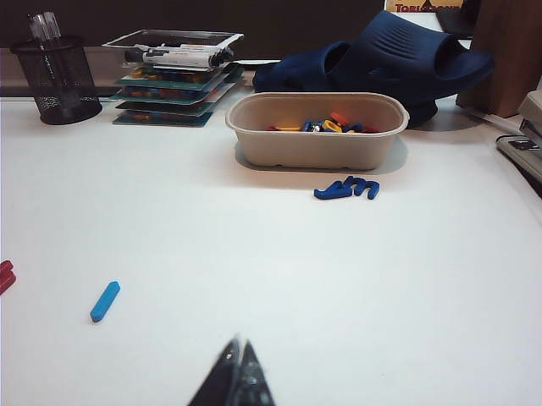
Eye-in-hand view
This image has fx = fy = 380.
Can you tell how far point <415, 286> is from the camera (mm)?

275 millimeters

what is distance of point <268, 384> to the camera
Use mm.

219 millimeters

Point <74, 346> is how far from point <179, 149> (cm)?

26.7 centimeters

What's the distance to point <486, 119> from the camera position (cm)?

48.5 centimeters

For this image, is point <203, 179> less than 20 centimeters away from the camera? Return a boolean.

false

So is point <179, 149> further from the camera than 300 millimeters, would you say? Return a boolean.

true

